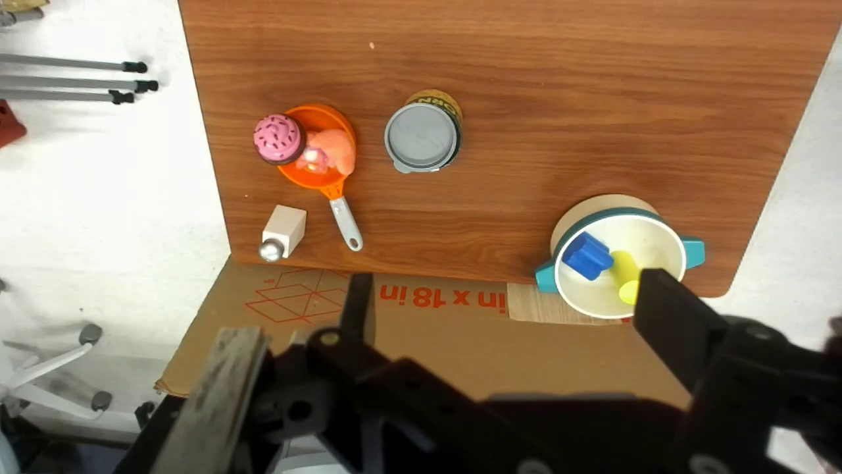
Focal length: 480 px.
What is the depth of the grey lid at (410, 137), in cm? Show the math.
Actual size ≈ 6.6 cm
Endpoints: (385, 139), (456, 134)
Size in the image = √((456 − 385)² + (139 − 134)²) = 71 px
Distance from the camera = focal length × actual size / size in the image = 480 × 6.6 / 71 = 44.6 cm
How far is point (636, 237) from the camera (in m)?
0.522
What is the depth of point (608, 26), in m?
0.432
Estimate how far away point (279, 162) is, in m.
0.458
